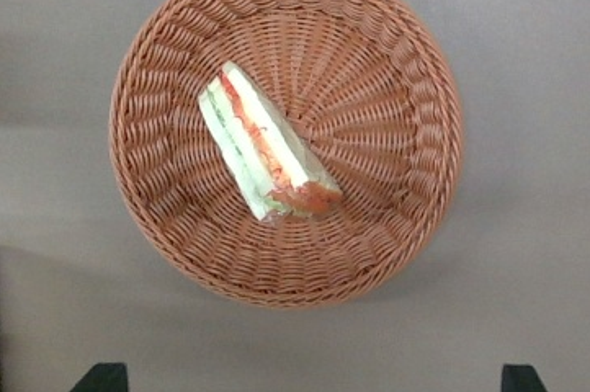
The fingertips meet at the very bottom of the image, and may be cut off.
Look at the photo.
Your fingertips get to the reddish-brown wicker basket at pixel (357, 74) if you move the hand 0.2 in right, 2.8 in up and 16.1 in forward.
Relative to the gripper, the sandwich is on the left.
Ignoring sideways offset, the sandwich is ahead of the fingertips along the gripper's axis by 11.9 in.
